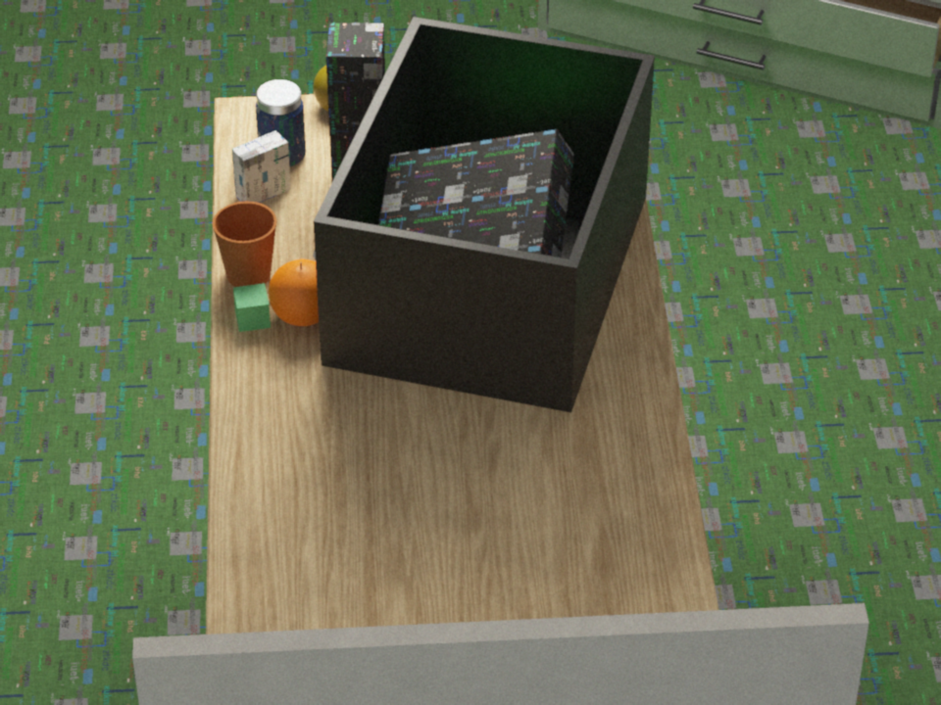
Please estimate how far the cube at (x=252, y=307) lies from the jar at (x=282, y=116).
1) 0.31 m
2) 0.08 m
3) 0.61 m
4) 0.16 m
1
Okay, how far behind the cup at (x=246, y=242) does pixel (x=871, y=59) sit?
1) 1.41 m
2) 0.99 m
1
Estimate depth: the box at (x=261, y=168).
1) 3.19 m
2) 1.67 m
1
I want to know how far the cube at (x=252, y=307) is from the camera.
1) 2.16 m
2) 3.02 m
2
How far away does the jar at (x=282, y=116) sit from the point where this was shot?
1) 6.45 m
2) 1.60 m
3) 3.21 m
3
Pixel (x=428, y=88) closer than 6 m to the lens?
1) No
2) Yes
2
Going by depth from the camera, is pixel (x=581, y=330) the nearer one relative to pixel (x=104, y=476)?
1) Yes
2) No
1
